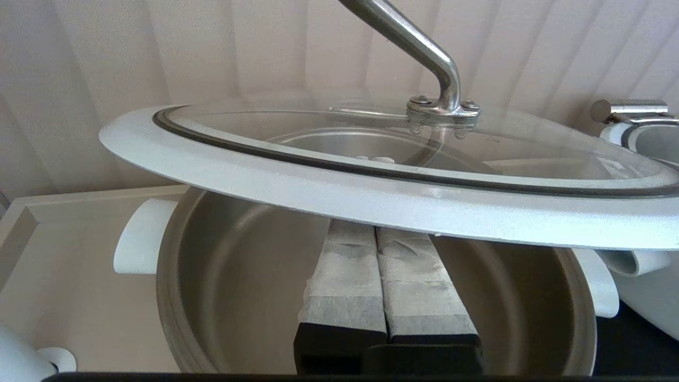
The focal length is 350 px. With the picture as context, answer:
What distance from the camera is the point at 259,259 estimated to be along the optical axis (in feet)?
1.17

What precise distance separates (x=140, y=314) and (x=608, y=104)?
612 mm

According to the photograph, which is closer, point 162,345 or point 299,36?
point 162,345

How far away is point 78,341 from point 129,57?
272 mm

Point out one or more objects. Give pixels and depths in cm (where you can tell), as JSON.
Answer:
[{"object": "lid", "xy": [392, 175]}, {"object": "pot", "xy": [223, 297], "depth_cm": 31.2}]

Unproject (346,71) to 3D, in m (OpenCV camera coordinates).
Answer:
(0.008, -0.152, 0.429)

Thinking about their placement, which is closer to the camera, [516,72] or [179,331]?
[179,331]

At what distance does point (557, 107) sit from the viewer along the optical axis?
1.672ft

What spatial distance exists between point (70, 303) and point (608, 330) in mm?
547

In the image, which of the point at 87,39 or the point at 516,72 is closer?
the point at 87,39

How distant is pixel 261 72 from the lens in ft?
1.31

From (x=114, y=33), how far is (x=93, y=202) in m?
0.19

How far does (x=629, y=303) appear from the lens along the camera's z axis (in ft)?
1.21

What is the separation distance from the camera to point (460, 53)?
1.401 ft

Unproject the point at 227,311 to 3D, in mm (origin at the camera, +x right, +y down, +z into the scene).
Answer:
(-99, 103, 307)

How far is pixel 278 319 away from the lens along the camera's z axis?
0.32 m

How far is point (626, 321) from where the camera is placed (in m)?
0.38

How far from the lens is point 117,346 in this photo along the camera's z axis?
306mm
